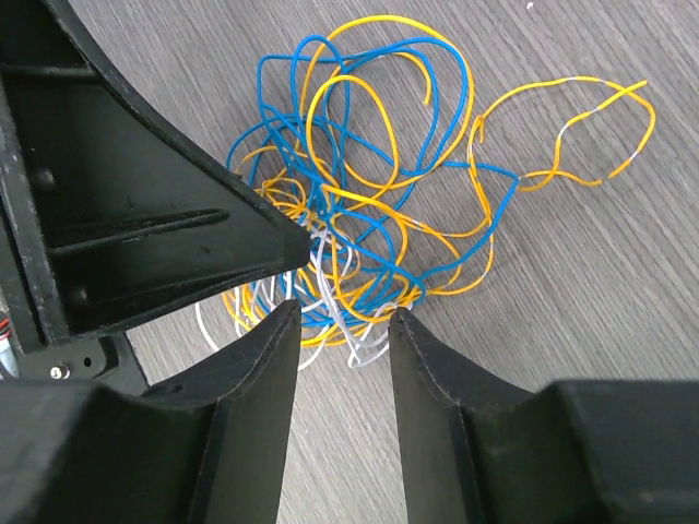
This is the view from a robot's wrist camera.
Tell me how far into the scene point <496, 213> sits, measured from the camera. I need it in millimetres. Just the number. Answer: 203
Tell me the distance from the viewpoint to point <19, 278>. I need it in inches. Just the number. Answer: 3.6
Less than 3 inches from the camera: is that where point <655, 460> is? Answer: yes
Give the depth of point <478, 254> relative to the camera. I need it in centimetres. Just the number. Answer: 20.6
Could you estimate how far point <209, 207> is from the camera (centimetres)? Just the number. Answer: 12.5
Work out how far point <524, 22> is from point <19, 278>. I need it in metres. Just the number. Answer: 0.219
